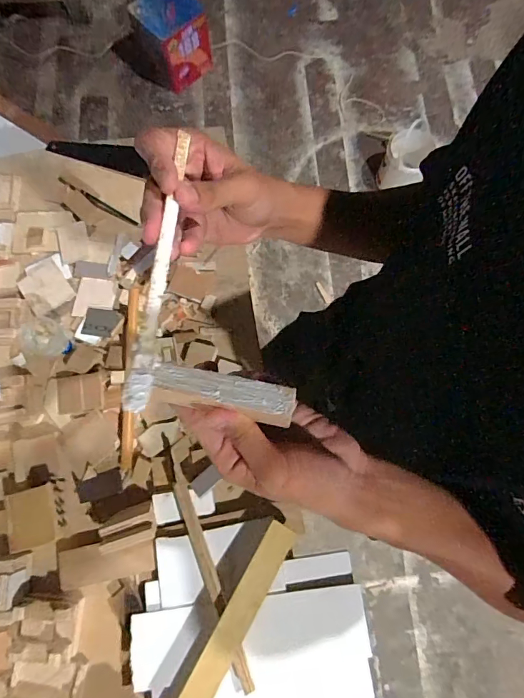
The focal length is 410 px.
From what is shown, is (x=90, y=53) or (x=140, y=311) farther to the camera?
(x=90, y=53)

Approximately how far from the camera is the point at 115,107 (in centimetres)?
180.8

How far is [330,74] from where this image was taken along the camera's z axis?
1.84 meters

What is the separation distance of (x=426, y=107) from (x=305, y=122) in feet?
1.71

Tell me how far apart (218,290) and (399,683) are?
54.22 inches

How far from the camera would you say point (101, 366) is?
765 mm

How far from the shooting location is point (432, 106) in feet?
5.87

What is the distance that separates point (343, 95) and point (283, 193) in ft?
5.86

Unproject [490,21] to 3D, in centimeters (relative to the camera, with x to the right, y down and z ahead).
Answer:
(106.1, -152.6, 193.0)

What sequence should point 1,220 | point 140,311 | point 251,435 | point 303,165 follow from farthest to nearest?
point 303,165
point 1,220
point 140,311
point 251,435

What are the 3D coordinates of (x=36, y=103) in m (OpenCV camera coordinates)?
(-0.967, -1.056, 1.782)

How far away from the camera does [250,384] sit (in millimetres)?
255

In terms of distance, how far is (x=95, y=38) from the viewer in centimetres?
181.9

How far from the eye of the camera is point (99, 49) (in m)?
1.86

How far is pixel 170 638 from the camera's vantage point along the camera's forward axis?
62.2cm

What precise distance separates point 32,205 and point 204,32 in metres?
1.40

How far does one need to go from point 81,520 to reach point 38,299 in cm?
41.9

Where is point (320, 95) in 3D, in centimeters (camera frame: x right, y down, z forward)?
(25.9, -111.2, 182.4)

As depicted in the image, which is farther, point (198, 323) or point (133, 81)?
point (133, 81)

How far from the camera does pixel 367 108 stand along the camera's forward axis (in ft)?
5.90

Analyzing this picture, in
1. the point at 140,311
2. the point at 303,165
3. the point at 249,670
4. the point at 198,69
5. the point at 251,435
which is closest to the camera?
the point at 251,435

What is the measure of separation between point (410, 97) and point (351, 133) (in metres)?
0.34

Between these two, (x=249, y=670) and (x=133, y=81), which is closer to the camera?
(x=249, y=670)
